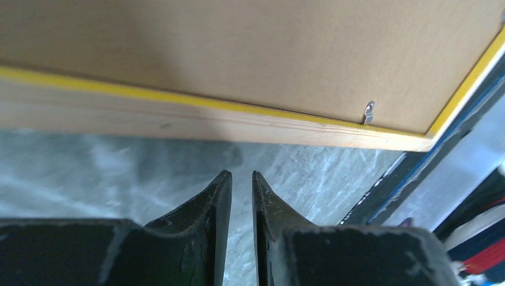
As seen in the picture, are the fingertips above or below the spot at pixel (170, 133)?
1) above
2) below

2

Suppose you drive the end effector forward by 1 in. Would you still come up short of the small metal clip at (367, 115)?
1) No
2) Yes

2

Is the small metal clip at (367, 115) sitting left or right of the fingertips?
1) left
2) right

2

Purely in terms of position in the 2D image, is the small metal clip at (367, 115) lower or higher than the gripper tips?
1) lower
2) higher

2

